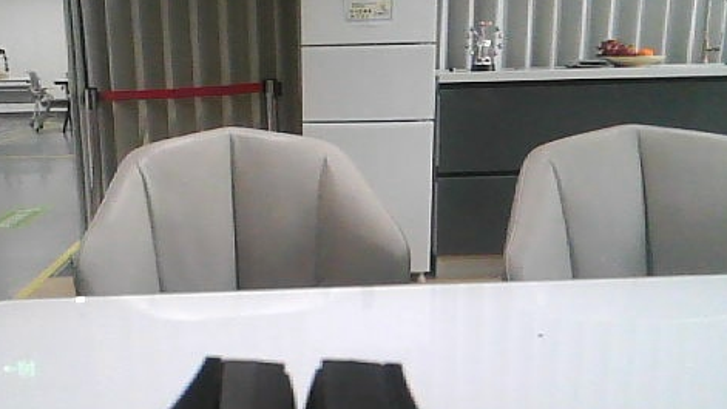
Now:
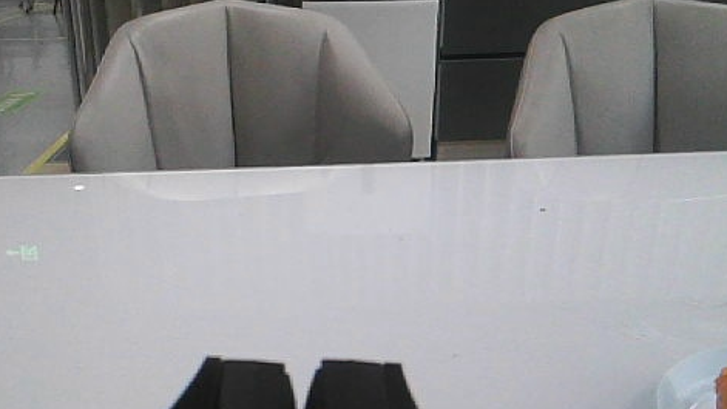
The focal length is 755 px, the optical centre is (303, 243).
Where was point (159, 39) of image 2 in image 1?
[166, 165]
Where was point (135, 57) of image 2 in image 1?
[142, 183]
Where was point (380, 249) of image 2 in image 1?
hidden
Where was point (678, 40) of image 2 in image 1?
[664, 167]
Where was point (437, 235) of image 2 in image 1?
[437, 361]
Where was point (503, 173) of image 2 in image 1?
[501, 297]
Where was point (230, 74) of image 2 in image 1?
[233, 198]
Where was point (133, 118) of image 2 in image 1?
[138, 240]
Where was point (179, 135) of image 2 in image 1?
[182, 256]
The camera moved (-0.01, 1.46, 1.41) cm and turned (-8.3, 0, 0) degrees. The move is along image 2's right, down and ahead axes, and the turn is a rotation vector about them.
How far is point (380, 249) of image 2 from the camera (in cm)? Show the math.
Match in image 1: hidden, so can't triangulate
Depth ≈ 66.3 cm
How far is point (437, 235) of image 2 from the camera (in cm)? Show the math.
Match in image 1: (437, 361)
Lens distortion: small
Corrected for the turn = (437, 361) rotated by (8.3, 0, 0) degrees = (435, 251)
Shift in y = 251 - 235 = 16 px
Pixels from centre = 251 - 243 = 8 px
Depth = (focal length · move down - pixels from centre · move ahead) / shift = (755 · 1.46 - 8 · 1.41) / 16 = (1102.3 - 11.28) / 16 = 1091.02 / 16 = 68.2 cm
